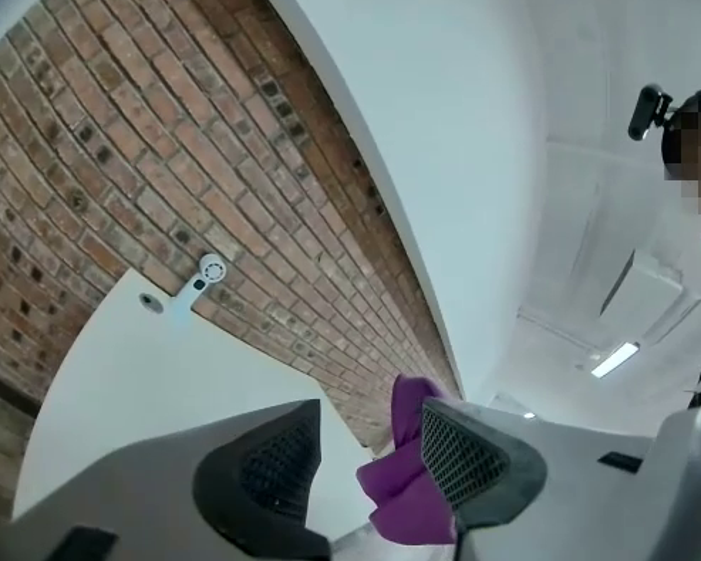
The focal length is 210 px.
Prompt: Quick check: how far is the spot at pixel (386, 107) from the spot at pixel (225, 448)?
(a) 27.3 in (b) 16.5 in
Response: (a)

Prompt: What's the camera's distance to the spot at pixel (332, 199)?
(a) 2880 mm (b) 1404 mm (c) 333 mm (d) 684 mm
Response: (d)

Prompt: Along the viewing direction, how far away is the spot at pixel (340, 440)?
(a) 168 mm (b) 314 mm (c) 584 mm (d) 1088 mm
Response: (c)

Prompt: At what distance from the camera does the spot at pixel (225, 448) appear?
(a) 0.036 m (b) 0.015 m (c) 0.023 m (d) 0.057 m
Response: (d)

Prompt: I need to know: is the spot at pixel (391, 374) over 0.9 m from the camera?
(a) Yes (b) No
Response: (a)

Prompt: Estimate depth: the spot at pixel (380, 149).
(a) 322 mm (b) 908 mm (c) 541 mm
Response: (c)

